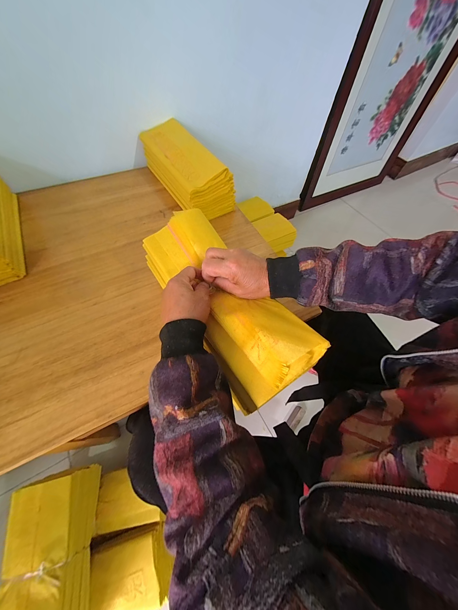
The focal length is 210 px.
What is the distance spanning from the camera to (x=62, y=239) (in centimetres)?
49.9

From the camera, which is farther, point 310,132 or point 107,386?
point 310,132

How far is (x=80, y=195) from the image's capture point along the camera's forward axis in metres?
0.575

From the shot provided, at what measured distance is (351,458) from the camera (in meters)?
0.205

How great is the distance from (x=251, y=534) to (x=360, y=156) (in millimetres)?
1623

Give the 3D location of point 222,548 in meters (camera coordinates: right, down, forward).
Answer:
(-0.005, 0.181, 0.156)

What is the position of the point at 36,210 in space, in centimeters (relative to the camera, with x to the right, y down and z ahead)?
(-49.6, -24.4, 54.3)

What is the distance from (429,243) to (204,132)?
0.936 metres

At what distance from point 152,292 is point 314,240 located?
3.809 ft

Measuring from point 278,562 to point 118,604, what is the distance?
0.616 meters

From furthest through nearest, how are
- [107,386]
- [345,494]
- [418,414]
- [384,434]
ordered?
[107,386], [384,434], [418,414], [345,494]

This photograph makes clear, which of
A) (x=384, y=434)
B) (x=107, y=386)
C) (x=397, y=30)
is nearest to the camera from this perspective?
(x=384, y=434)

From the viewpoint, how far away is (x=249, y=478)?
19.8 cm

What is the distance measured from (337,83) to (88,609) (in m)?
1.640

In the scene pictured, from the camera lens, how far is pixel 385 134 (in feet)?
3.769

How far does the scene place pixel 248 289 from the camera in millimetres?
298

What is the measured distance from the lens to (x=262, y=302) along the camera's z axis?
1.033ft

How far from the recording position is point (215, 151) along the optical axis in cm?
92.3

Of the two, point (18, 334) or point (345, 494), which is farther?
point (18, 334)

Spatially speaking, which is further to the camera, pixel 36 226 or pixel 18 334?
pixel 36 226

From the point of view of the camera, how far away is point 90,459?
662 mm

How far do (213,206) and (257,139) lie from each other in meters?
0.611

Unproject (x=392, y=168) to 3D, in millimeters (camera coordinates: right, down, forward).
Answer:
(1089, -907, 1401)
